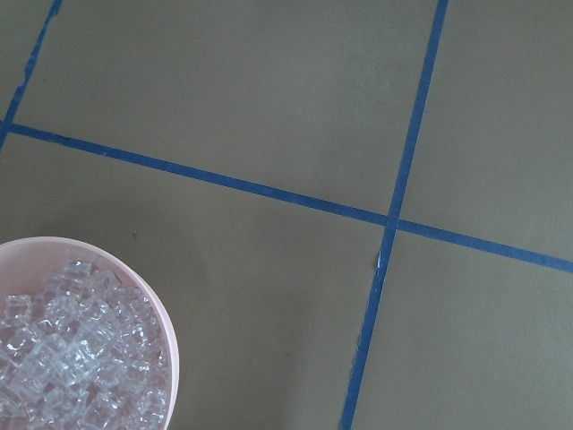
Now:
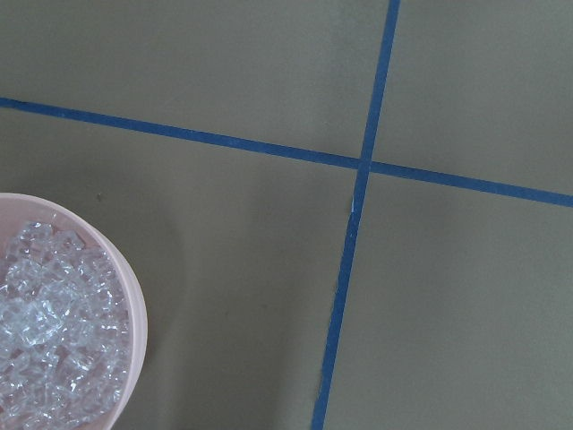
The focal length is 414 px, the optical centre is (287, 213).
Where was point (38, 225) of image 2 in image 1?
[78, 263]
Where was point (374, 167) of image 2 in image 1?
[401, 225]
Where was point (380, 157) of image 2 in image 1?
[407, 215]
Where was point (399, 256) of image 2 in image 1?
[421, 314]
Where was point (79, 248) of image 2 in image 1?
[116, 288]
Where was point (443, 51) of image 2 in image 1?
[472, 118]
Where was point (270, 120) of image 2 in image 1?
[304, 172]
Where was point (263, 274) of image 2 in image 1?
[289, 322]
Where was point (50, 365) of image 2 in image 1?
[79, 400]
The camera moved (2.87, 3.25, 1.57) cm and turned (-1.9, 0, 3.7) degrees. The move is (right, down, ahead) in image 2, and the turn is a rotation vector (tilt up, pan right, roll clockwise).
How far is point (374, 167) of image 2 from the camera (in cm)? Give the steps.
Match in image 1: (401, 225)
Lens distortion: small
Without the rotation = (401, 225) rotated by (1.9, 0, -3.7) degrees = (401, 204)
Shift in y = 204 - 167 = 37 px
Pixels from centre = 204 - 213 = -9 px
Depth = (focal length × move down - pixels from centre × move ahead) / shift = (414 × 3.25 - (-9) × 1.57) / 37 = (1345.5 - (-14.13)) / 37 = 1359.63 / 37 = 36.7 cm
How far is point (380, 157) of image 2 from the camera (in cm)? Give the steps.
Match in image 1: (407, 215)
Lens distortion: small
Without the rotation = (407, 215) rotated by (1.9, 0, -3.7) degrees = (407, 194)
Shift in y = 194 - 157 = 37 px
Pixels from centre = 194 - 213 = -19 px
Depth = (focal length × move down - pixels from centre × move ahead) / shift = (414 × 3.25 - (-19) × 1.57) / 37 = (1345.5 - (-29.83)) / 37 = 1375.33 / 37 = 37.2 cm
